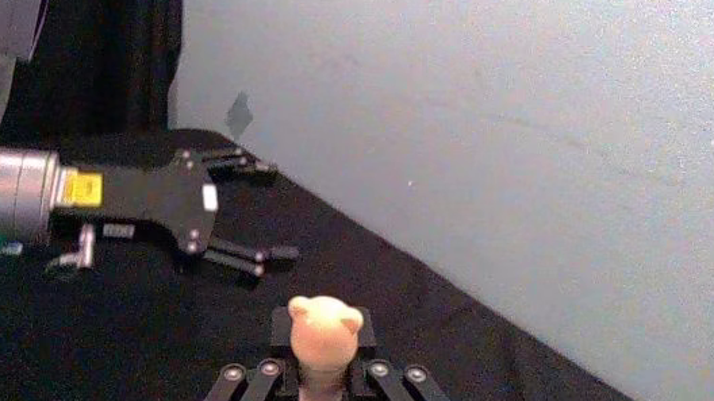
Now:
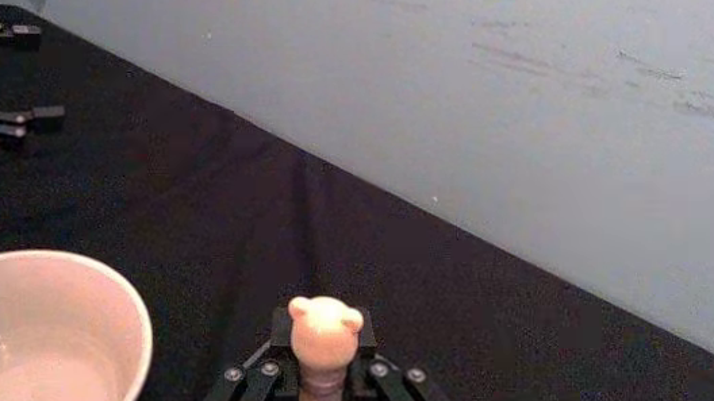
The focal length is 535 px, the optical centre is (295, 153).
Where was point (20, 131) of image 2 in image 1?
[259, 270]
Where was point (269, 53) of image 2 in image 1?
[477, 208]
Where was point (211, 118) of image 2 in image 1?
[403, 267]
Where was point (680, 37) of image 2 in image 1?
out of view
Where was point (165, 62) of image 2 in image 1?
[355, 202]
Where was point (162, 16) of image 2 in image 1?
[361, 158]
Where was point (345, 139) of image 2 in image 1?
[561, 316]
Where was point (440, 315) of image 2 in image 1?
out of view
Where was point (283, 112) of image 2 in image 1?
[484, 273]
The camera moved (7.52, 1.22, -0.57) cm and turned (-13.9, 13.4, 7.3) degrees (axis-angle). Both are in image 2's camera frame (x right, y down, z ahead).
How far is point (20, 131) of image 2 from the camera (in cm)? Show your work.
Same point in image 1: (259, 270)
Lens distortion: small
Corrected for the turn = (259, 270) rotated by (13.9, -13.4, -7.3) degrees = (139, 152)
Shift in x = 139 - 20 = 119 px
Pixels from centre = 139 - 295 = -156 px
Depth = (focal length × move right - pixels from centre × move ahead) / shift = (535 × 7.52 - (-156) × (-0.57)) / 119 = (4023.2 - 88.92) / 119 = 3934.28 / 119 = 33.1 cm
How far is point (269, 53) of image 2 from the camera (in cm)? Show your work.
Same point in image 1: (477, 208)
Lens distortion: small
Corrected for the turn = (477, 208) rotated by (13.9, -13.4, -7.3) degrees = (343, 63)
Shift in x = 343 - 269 = 74 px
Pixels from centre = 343 - 295 = 48 px
Depth = (focal length × move right - pixels from centre × move ahead) / shift = (535 × 7.52 - 48 × (-0.57)) / 74 = (4023.2 - (-27.36)) / 74 = 4050.56 / 74 = 54.7 cm
